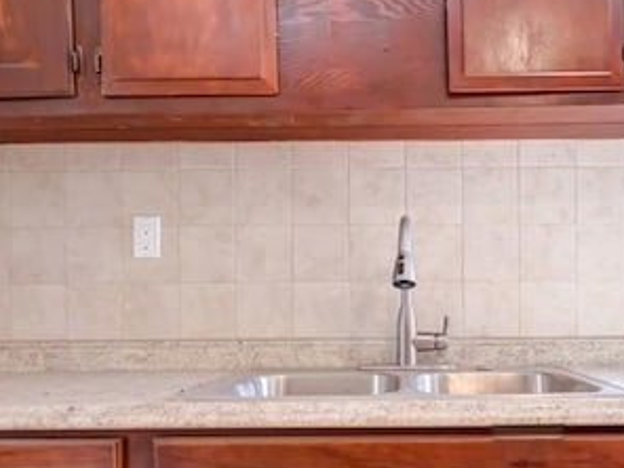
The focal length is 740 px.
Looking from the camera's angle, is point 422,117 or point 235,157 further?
point 235,157

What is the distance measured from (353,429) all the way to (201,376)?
0.64m

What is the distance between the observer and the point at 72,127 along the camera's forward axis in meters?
1.77

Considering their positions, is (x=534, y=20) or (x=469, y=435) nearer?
(x=469, y=435)

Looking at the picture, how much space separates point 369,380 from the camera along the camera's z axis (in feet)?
5.72

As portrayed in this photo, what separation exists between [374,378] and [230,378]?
1.12ft

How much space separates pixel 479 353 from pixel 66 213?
109 centimetres

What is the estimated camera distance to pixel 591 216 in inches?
70.6

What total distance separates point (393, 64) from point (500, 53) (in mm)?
215

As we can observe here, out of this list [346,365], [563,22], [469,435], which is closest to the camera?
[469,435]

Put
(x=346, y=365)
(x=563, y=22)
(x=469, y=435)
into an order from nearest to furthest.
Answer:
1. (x=469, y=435)
2. (x=563, y=22)
3. (x=346, y=365)

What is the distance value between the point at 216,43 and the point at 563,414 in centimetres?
99

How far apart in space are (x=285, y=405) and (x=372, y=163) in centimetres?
85

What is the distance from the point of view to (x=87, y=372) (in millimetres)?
1852

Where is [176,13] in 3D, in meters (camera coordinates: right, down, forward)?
(-0.26, -0.43, 1.57)

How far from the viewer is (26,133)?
6.11ft

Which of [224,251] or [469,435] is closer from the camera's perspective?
[469,435]

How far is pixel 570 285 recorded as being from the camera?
1.78 meters

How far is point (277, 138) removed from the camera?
73.0 inches

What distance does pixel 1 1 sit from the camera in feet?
5.32

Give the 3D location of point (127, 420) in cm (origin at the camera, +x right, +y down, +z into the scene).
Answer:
(-29, 30, 119)

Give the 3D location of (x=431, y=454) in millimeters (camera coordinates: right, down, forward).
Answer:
(188, 349, 1128)

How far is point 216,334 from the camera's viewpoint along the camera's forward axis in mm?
1865
